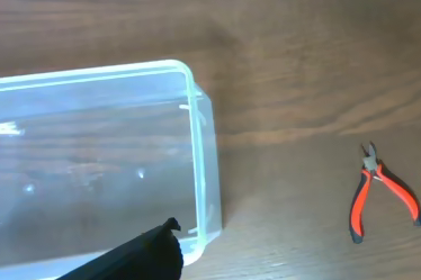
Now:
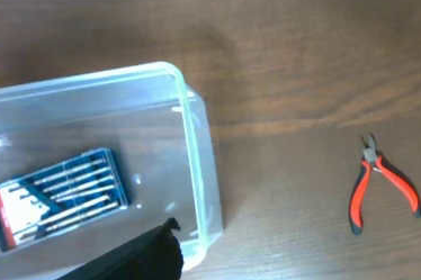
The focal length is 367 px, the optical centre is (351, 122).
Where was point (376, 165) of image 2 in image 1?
[376, 174]
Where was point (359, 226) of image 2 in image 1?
[360, 235]
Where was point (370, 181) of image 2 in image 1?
[371, 190]
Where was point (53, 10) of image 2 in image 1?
[57, 21]
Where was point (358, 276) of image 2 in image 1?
out of view
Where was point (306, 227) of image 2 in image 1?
[307, 236]
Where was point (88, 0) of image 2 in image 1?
[92, 10]
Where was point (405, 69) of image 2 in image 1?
[405, 78]
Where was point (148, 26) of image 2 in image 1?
[150, 36]
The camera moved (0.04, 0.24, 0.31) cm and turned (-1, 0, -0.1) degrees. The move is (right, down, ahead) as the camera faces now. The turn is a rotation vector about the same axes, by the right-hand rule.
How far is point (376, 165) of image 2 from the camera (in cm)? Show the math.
In image 1: (376, 174)
Lens distortion: small
Corrected for the turn = (376, 174) rotated by (1, 0, 0.1) degrees = (376, 168)
Disparity in y = 168 - 165 = 3 px, too small to triangulate
Depth by eye: about 42.2 cm
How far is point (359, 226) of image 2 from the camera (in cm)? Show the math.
In image 1: (360, 235)
Lens distortion: small
Corrected for the turn = (360, 235) rotated by (1, 0, 0.1) degrees = (360, 228)
Disparity in y = 228 - 226 = 2 px, too small to triangulate
Depth by eye: about 41.1 cm
